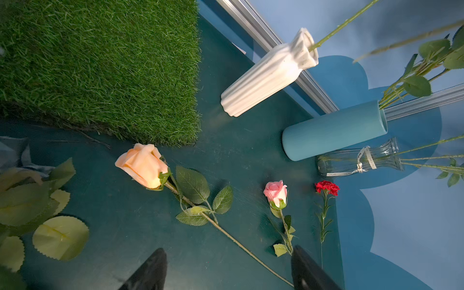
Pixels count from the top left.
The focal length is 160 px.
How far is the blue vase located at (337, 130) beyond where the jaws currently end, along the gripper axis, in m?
Approximately 0.282 meters.

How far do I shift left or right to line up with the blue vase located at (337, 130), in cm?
About 24.0 centimeters to the right, I think.

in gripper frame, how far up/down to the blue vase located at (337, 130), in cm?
Move the gripper 2.5 centimeters down.

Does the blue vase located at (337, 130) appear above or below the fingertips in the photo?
The blue vase located at (337, 130) appears above the fingertips in the photo.

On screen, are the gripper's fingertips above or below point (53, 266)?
The gripper's fingertips appear above point (53, 266) in the 2D image.

